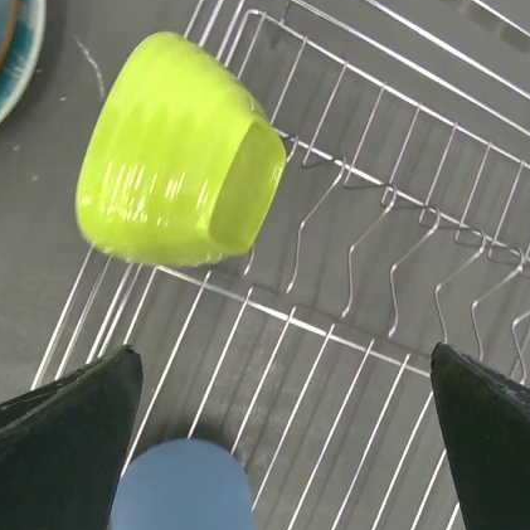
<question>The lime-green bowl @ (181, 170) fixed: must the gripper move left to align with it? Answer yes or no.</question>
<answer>yes</answer>
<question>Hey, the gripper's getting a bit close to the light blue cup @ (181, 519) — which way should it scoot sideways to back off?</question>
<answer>right</answer>
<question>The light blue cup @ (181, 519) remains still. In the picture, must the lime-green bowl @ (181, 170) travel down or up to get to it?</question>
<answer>down</answer>
